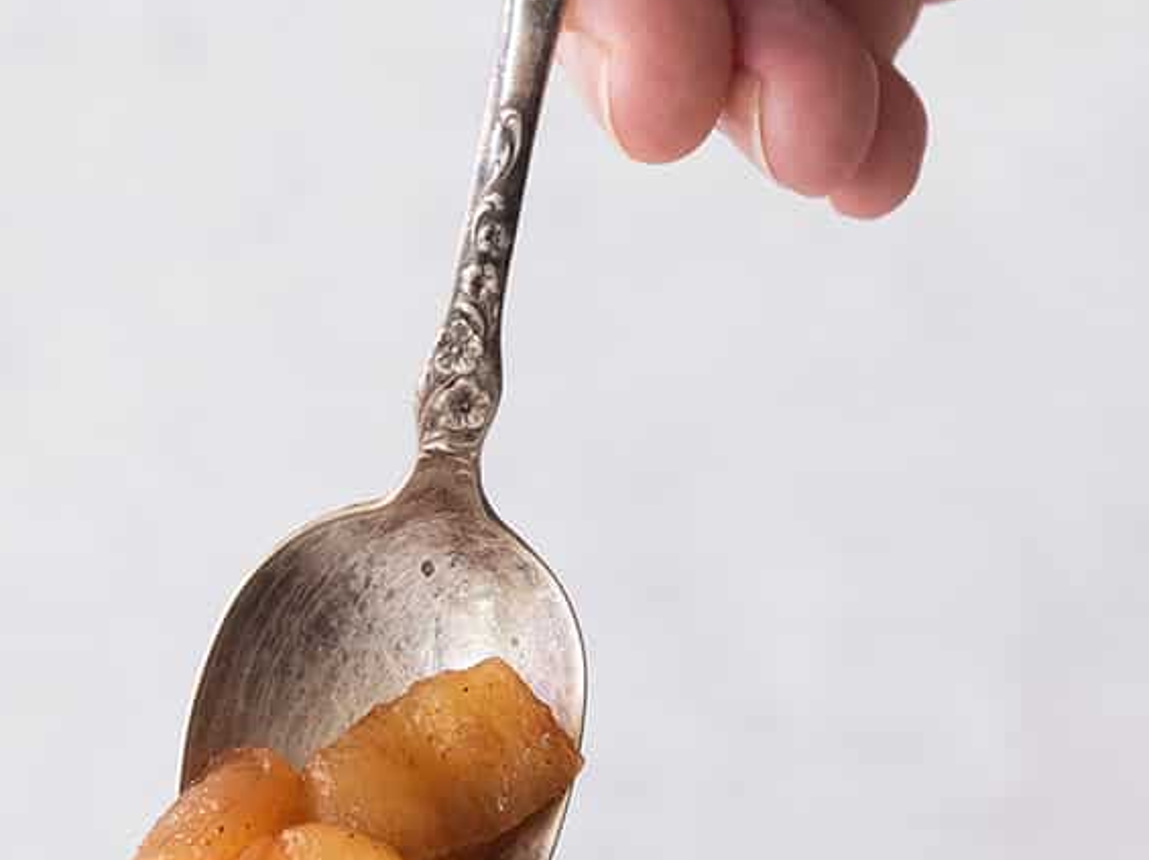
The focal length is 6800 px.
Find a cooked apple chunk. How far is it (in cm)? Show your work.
Position in the image: (446, 761)
Opposite edges: (314, 795), (562, 732)
Apparent size = √((562 − 314)² + (795 − 732)²) = 256 px
Actual size ≈ 2.0 cm
Depth = focal length × actual size ÷ apparent size = 6800 × 2.0 ÷ 256 = 53.1 cm
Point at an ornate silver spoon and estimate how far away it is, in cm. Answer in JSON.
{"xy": [438, 523], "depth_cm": 56.8}
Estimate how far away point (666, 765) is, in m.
0.819
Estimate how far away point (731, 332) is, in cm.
80.9
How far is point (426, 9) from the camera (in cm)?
80.7
